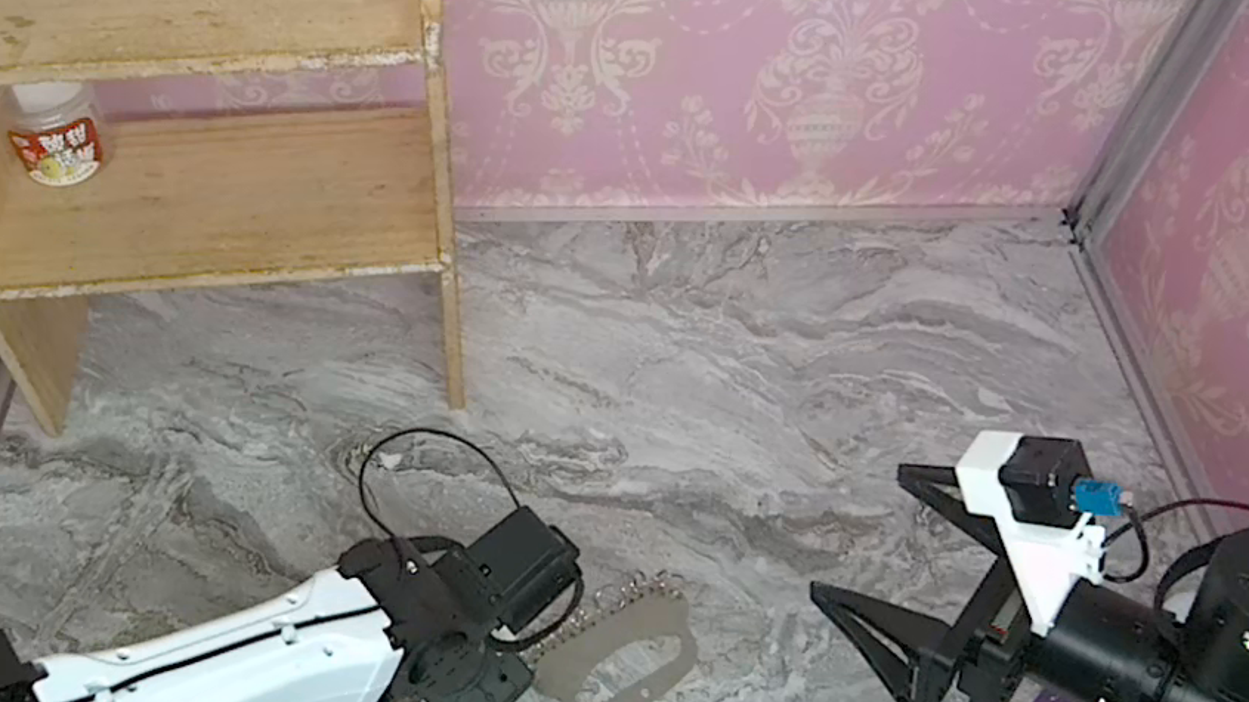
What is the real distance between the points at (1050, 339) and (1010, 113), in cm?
24.6
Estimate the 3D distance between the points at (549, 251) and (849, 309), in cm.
32.4
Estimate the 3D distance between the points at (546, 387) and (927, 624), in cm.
59.7
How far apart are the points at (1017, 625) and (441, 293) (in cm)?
54.8
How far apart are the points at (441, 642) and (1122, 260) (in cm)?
99.4
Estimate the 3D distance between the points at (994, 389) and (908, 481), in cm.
53.3
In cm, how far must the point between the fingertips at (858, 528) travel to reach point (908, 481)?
4.6
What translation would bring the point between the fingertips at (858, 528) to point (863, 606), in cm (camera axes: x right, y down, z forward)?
-1.5, 2.8, -5.7
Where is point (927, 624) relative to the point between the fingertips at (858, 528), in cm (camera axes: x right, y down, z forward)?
0.6, 2.9, -8.4
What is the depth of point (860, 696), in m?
0.883
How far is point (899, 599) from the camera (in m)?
0.938
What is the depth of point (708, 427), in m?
1.055
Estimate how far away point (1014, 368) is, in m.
1.101
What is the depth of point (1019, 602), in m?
0.514
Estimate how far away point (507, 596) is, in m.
0.659
